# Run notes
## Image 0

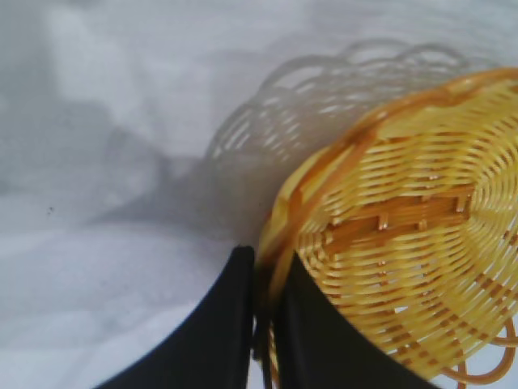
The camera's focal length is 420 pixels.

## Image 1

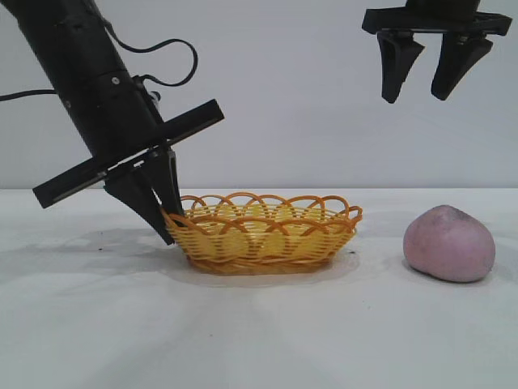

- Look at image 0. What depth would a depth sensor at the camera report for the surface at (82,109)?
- About 121 millimetres
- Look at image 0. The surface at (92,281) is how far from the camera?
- About 140 millimetres
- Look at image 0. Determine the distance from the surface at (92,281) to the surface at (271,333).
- About 68 millimetres
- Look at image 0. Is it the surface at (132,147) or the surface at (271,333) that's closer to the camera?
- The surface at (271,333)
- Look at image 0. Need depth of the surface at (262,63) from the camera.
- About 140 millimetres
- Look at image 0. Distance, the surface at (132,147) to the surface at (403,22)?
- About 105 millimetres
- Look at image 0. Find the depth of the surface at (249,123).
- About 144 millimetres
